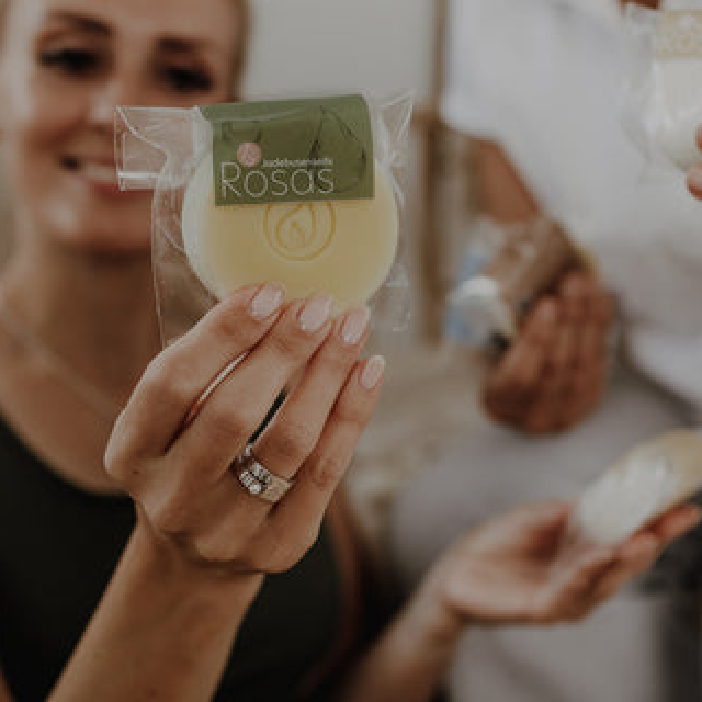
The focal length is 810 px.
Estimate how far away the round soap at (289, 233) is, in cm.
39.7
